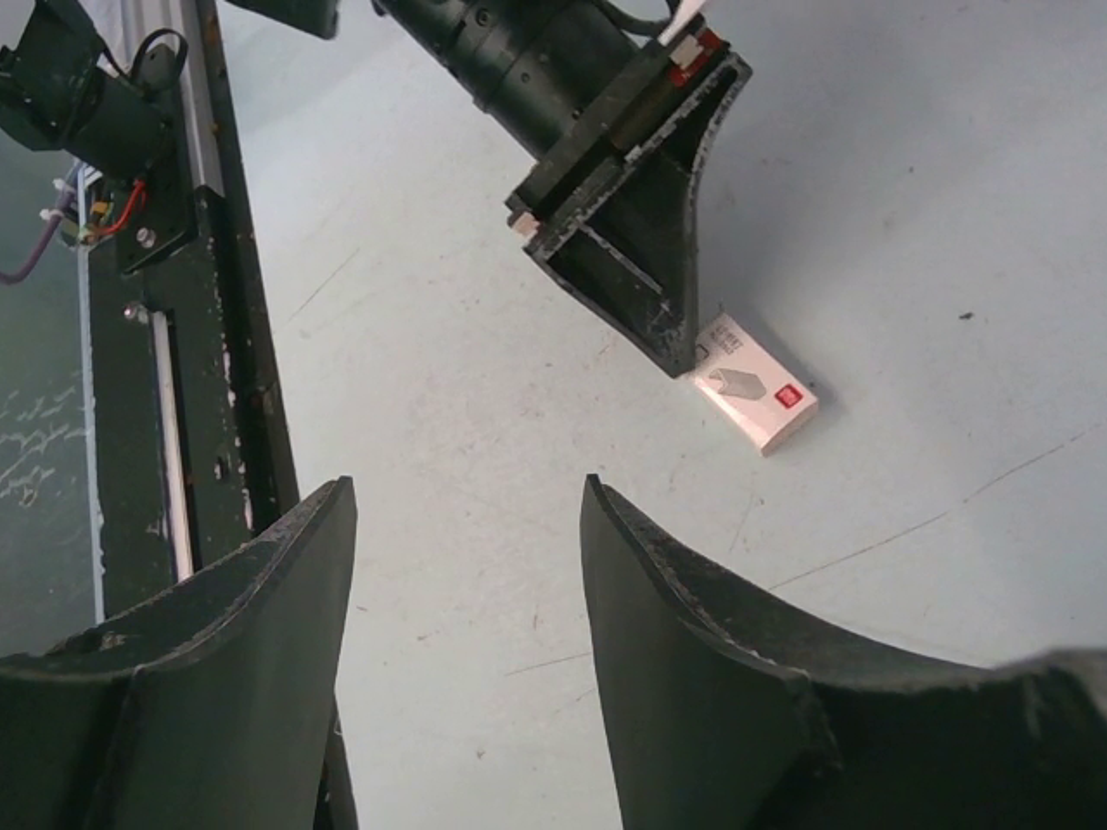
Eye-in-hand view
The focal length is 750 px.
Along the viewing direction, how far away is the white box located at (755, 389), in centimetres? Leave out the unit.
30.4
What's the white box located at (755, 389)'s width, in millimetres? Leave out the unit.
28
